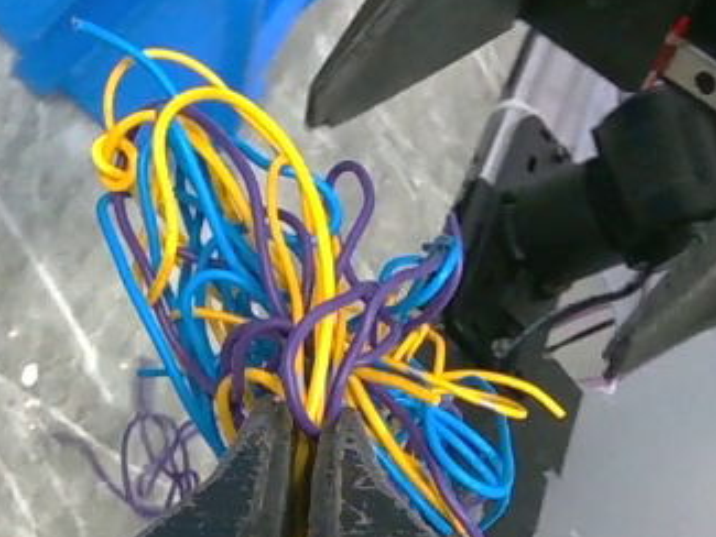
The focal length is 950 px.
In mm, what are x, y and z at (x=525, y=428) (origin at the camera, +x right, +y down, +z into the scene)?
(91, 87, 514)

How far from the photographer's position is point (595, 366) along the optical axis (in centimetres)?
58.6

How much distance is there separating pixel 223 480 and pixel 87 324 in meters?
0.260

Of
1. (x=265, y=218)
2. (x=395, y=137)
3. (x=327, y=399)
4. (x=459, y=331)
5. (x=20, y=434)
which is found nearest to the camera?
(x=327, y=399)

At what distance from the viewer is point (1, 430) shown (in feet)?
1.039

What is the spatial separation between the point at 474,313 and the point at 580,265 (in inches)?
2.73

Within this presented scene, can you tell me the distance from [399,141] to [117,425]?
0.250m

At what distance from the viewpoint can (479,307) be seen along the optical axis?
50.9 centimetres

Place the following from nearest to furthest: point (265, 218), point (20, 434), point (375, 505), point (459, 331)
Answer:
1. point (375, 505)
2. point (265, 218)
3. point (20, 434)
4. point (459, 331)

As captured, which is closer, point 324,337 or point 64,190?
point 324,337

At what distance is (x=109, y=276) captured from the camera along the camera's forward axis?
36.8 cm

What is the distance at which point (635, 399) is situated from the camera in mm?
614

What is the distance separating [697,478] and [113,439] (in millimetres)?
439

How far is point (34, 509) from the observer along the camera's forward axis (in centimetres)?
31.5

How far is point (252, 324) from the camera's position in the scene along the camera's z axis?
15.2 cm

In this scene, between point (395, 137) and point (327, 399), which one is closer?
point (327, 399)

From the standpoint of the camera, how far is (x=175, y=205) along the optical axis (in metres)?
0.159

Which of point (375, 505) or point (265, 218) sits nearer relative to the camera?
point (375, 505)

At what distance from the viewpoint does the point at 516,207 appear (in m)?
0.547

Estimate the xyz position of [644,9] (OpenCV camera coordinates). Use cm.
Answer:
(6.9, -6.2, 23.0)

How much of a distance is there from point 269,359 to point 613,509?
45.0cm

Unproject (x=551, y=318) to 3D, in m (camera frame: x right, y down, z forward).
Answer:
(0.113, 0.030, 0.556)

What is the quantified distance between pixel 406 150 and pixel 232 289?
0.382 m
